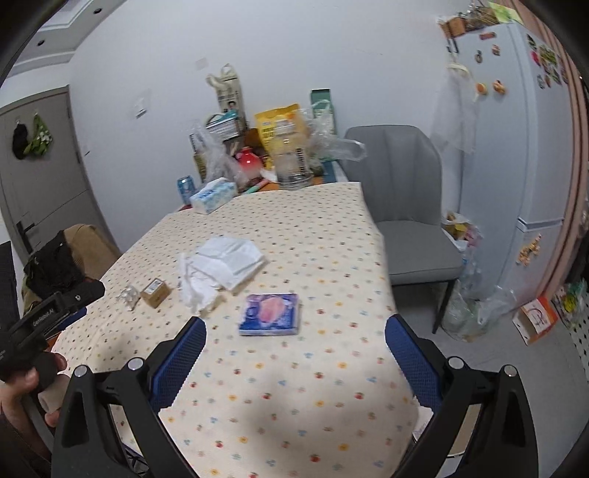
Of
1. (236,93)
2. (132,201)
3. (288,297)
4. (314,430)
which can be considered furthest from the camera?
(132,201)

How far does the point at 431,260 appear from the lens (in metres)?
0.74

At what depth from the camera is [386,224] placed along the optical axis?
1.00m

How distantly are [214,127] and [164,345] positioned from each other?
1078 mm

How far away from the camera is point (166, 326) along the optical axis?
29.6cm

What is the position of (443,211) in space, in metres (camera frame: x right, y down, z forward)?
(0.882, -0.244, 1.115)

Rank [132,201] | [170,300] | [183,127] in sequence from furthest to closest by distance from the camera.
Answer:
[132,201], [183,127], [170,300]

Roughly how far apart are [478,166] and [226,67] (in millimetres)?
1349

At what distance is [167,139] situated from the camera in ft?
3.51

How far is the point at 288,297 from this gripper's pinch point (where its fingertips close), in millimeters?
150

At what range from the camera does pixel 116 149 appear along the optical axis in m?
1.10

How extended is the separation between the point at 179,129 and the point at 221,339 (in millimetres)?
1253

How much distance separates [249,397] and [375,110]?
118.4 centimetres

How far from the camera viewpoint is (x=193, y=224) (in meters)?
0.62

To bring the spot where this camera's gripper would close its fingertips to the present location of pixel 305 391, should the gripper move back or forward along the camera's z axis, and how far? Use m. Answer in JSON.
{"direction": "forward", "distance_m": 0.063}

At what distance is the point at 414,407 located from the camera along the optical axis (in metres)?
0.17

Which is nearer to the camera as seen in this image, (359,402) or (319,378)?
(359,402)

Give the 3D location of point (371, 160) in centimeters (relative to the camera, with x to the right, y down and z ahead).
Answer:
(35.5, -42.5, 93.8)

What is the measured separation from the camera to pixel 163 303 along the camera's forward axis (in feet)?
1.12

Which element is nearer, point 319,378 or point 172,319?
point 319,378

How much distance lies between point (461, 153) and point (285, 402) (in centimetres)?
137.4

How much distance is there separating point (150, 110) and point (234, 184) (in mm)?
955

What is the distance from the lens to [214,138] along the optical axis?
767 millimetres

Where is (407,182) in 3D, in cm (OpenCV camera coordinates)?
(53.2, -32.8, 93.4)

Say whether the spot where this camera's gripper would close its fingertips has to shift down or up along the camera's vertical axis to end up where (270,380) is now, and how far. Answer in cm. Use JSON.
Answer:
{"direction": "down", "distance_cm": 9.7}

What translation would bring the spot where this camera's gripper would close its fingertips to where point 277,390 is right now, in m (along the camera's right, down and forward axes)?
(-0.018, 0.103, 0.068)

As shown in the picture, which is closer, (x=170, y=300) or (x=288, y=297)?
(x=288, y=297)
